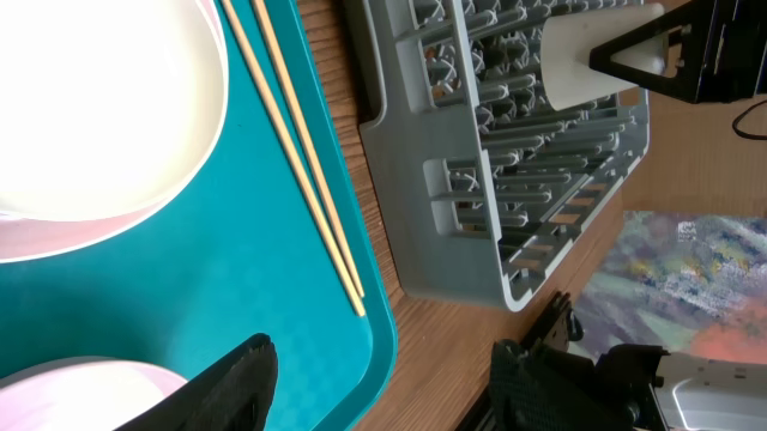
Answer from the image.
Question: To point the jaws dead-on at the white bowl located at (x=115, y=73), how much should they move horizontally and vertically in the end effector's frame? In centimetres, please. Just the number. Use signs: + is right and down.
Answer: [-13.0, -5.2]

Question: What's the approach-axis offset to the teal tray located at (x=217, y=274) from the fingertips? In centimetres, please. Just the number.
Answer: 12.3

Question: How far sideways must you move the gripper to be aligned with the teal tray? In centimetres, please. Just the number. Positive means right.
Answer: -10.0

Question: Determine if the end effector, advanced 23 cm along its pointing direction, would still be short of the white bowl located at (x=115, y=73).
Answer: Nope.

